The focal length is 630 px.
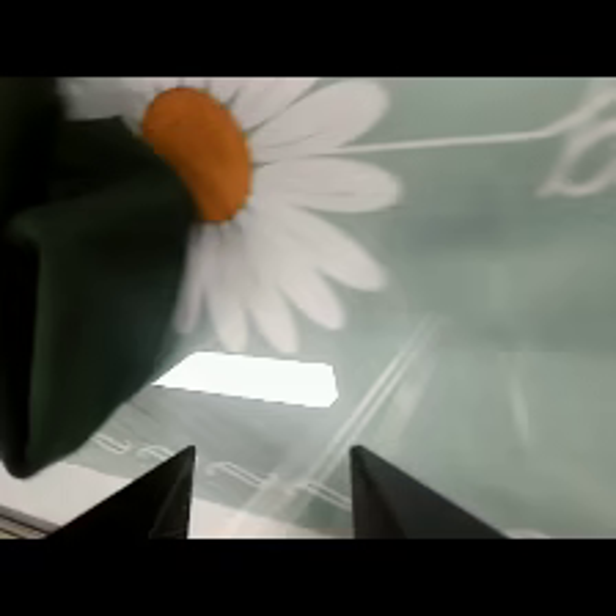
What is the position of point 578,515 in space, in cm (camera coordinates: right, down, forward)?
(9.1, 5.1, 18.5)

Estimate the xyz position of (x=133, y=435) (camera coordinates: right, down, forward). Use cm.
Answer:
(-6.2, 4.4, 29.3)

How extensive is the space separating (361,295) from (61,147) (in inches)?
4.51

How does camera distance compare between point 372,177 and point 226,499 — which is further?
point 226,499

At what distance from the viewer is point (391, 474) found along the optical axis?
16.9cm

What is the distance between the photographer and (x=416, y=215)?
16.7 cm

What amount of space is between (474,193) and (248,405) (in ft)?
0.389

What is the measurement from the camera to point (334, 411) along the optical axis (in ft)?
0.711

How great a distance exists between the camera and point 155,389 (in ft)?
0.874

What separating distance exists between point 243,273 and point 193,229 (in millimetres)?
23

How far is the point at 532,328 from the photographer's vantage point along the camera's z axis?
164mm

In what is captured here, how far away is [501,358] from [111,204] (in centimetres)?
12.3

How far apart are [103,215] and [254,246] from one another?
47mm

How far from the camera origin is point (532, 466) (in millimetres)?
185

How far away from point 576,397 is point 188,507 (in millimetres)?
111

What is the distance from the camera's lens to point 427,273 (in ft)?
0.568

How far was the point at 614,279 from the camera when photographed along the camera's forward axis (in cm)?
14.9

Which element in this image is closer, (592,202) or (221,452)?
(592,202)

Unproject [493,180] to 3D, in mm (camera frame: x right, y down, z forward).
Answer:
(55, -39, 152)

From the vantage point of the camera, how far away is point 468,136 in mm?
151

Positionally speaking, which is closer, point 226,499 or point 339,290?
point 339,290
